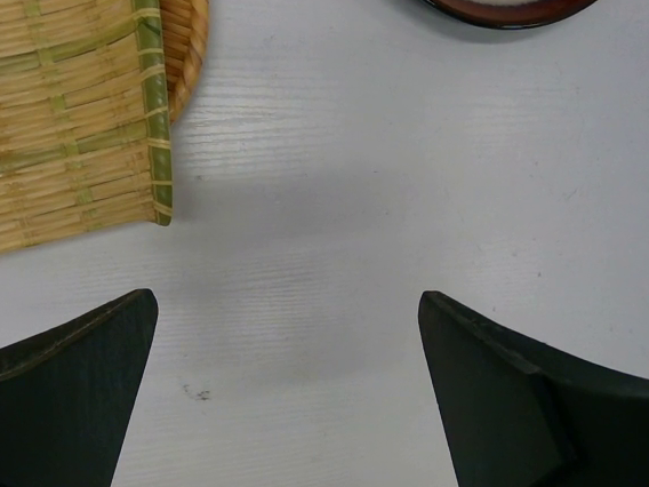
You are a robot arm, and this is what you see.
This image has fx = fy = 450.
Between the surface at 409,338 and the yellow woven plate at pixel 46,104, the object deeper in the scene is the surface at 409,338.
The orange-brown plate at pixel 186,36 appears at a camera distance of 21 cm.
